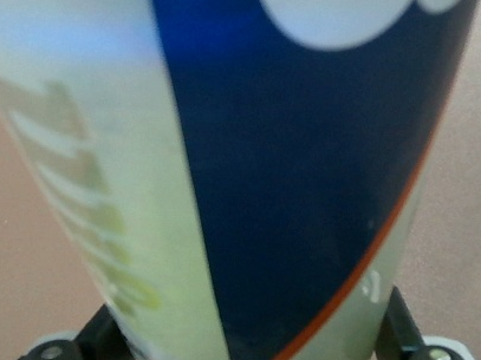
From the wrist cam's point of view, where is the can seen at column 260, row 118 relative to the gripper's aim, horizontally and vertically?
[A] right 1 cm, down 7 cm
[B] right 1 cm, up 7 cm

B

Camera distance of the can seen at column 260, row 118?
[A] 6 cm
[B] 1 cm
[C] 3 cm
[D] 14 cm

A

